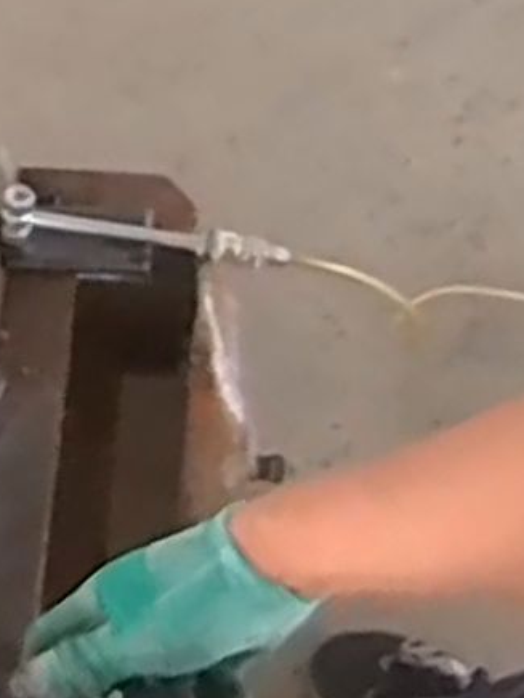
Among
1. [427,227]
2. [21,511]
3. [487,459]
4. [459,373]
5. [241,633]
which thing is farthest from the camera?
[427,227]

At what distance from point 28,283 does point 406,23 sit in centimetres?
100.9

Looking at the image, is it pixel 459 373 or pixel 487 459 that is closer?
pixel 487 459

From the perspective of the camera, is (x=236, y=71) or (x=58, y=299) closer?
(x=58, y=299)

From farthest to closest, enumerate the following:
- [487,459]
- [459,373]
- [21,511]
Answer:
[459,373]
[21,511]
[487,459]

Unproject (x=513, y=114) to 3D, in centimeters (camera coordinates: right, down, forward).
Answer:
(31.9, -29.5, 158.8)

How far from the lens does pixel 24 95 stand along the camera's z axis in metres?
1.707

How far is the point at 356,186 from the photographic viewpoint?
5.449 feet

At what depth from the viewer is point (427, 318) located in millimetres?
1487

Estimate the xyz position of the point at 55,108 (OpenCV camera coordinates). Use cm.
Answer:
(-28.4, -32.8, 171.5)

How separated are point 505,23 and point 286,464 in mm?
657

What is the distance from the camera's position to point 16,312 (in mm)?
759

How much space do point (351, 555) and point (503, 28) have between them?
121.4cm

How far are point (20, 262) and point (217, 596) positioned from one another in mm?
261

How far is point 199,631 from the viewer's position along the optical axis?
603 mm

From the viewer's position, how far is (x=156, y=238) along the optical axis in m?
0.753

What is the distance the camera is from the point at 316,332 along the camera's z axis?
4.912ft

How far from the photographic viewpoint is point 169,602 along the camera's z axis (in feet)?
1.991

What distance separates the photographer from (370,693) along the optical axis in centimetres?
144.7

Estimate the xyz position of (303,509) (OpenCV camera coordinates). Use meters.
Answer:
(0.018, 0.070, 0.582)

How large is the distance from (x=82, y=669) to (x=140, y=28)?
125.6 cm

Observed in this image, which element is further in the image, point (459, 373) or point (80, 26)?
point (80, 26)

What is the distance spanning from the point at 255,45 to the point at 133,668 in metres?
1.214
